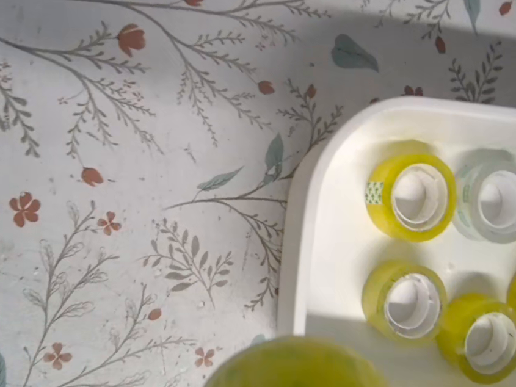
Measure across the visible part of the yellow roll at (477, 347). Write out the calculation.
True size ≈ 4.7 cm
Edges: (466, 376), (496, 301)
Apparent size = √((496 - 466)² + (376 - 301)²) = 81 px
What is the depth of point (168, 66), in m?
0.232
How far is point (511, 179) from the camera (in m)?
0.248
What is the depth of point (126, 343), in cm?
23.7
